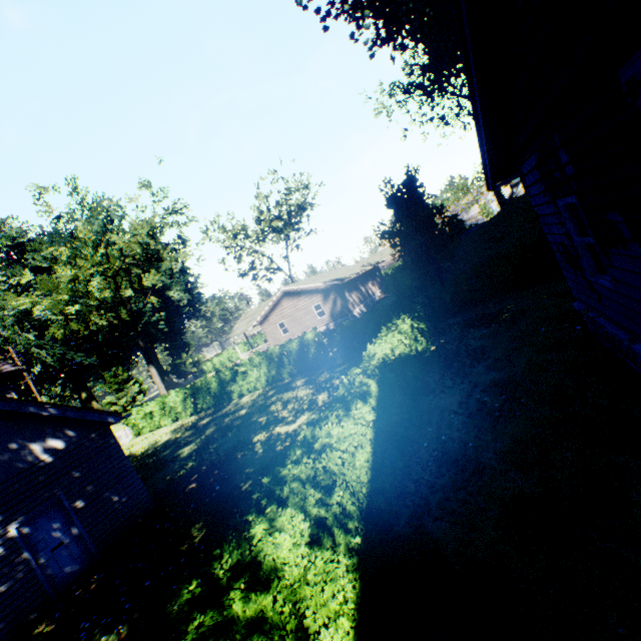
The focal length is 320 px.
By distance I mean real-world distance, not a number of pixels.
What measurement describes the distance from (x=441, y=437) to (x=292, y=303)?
28563 mm

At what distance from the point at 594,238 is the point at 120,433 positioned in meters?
35.5

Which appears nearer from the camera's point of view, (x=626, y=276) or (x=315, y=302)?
(x=626, y=276)

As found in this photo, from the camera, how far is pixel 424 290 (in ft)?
55.0

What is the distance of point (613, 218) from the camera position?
3961 millimetres

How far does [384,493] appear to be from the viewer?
5.48 metres

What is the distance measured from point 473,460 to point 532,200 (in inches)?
233

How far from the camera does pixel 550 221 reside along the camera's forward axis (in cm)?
674

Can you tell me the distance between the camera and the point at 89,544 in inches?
371

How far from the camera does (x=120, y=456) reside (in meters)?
11.0

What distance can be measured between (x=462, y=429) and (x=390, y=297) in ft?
104

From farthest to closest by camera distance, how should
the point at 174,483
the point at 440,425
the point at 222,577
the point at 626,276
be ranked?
the point at 174,483
the point at 440,425
the point at 626,276
the point at 222,577

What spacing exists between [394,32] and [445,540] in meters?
16.1

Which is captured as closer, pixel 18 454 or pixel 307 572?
pixel 307 572

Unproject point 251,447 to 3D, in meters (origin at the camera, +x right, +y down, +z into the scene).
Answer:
(-2.64, 4.87, 12.33)

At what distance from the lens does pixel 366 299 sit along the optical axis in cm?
3912

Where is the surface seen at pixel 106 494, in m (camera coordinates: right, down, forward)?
(-6.83, 5.55, 10.24)

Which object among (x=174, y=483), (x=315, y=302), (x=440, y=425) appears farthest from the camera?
(x=315, y=302)

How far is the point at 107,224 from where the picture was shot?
56.8m

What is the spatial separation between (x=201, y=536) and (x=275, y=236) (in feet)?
151

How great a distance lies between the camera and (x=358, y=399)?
21.6ft

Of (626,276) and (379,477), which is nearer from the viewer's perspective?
(626,276)

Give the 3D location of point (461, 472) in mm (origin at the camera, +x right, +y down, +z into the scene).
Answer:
(2516, 2713, 5730)
